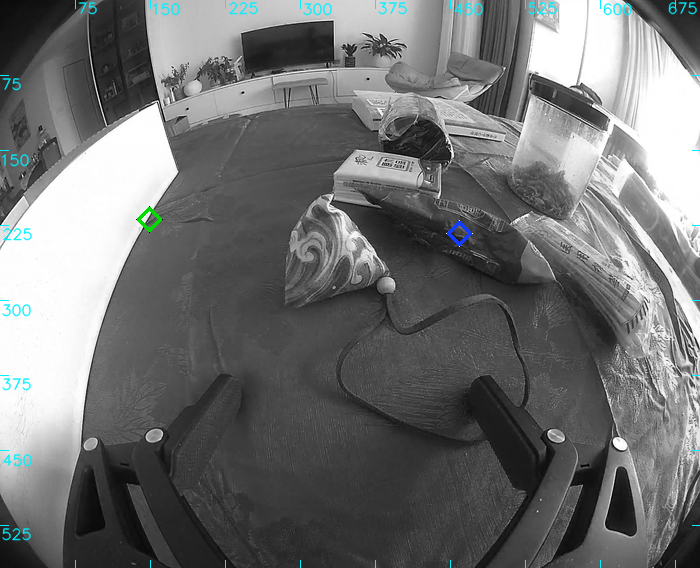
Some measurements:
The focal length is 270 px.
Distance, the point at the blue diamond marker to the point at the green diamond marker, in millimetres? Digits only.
259
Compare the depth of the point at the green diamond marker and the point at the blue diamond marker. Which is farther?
point at the green diamond marker
